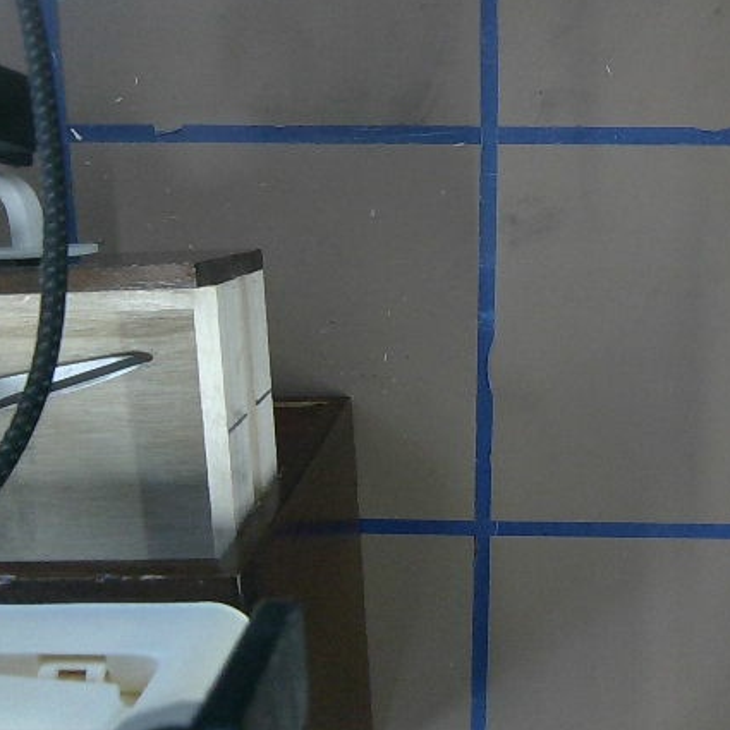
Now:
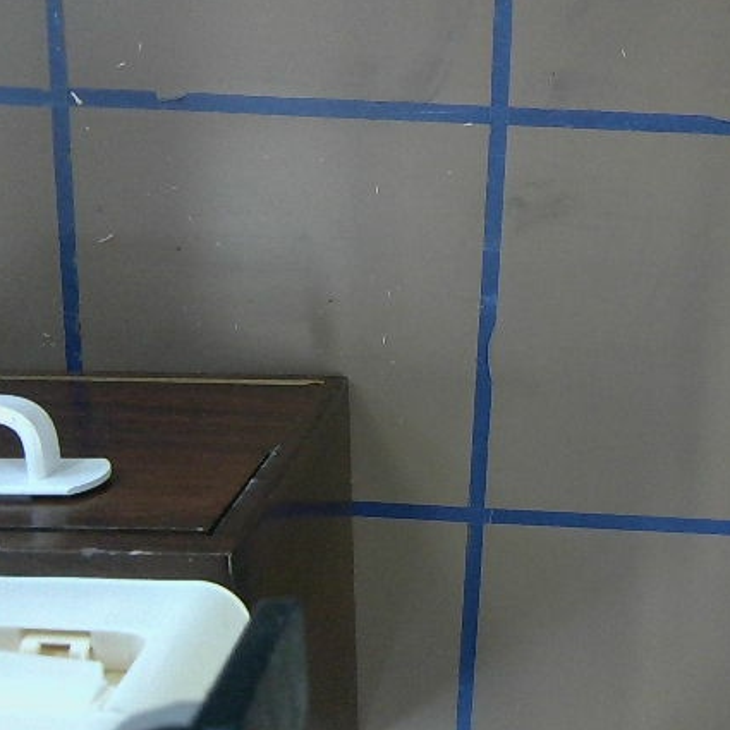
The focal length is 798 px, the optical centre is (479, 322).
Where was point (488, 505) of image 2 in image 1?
[494, 518]
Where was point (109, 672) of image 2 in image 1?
[125, 694]
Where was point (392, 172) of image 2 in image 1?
[386, 194]
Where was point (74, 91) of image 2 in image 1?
[73, 128]
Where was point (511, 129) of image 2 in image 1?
[501, 148]
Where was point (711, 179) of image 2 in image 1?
[700, 189]
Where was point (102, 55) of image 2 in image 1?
[99, 92]
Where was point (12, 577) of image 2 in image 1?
[28, 606]
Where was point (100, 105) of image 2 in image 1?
[99, 140]
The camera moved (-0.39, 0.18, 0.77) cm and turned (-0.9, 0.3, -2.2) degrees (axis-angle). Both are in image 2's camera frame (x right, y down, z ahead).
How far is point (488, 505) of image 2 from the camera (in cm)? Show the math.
In image 1: (494, 518)
Lens distortion: small
Corrected for the turn = (494, 518) rotated by (0.9, -0.3, 2.2) degrees = (483, 505)
Shift in x = 483 - 488 = -5 px, too small to triangulate
Depth by eye ≈ 49.0 cm
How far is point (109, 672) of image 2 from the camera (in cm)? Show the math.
In image 1: (125, 694)
Lens distortion: small
Corrected for the turn = (125, 694) rotated by (0.9, -0.3, 2.2) degrees = (109, 666)
Shift in y = 666 - 672 = -6 px, too small to triangulate
Depth by eye ≈ 23.0 cm
